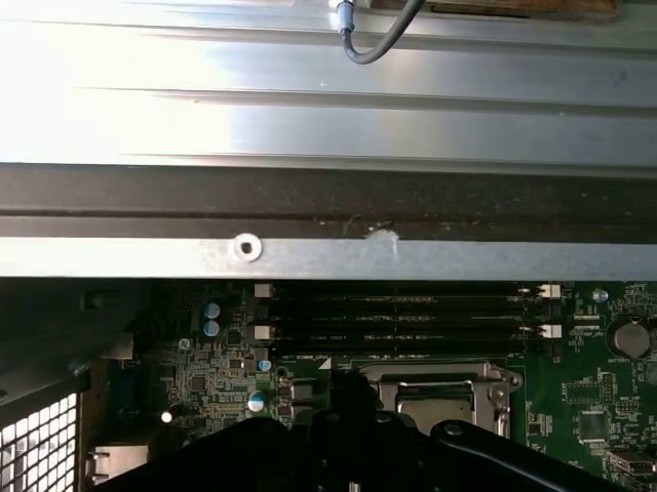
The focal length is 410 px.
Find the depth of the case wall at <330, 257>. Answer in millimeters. Roughly 70 mm from the viewpoint.
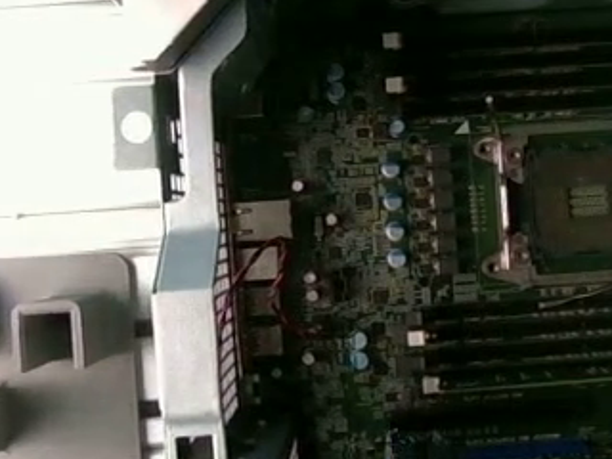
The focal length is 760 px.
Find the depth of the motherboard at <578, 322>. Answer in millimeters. Roughly 345 mm from the viewpoint.
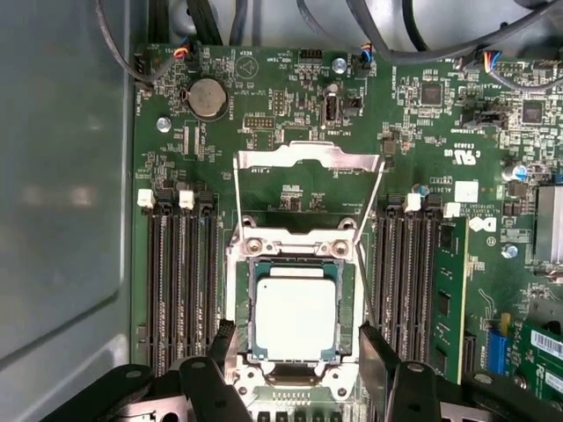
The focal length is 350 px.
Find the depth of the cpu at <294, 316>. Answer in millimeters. Roughly 187 mm from the viewpoint.
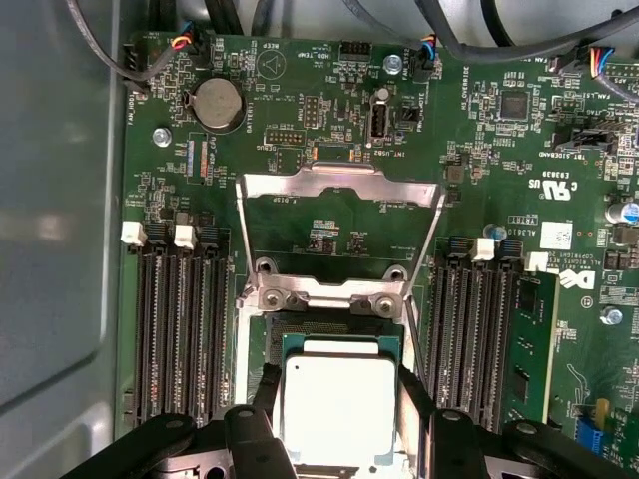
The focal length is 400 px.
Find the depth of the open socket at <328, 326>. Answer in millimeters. Roughly 160 mm from the viewpoint.
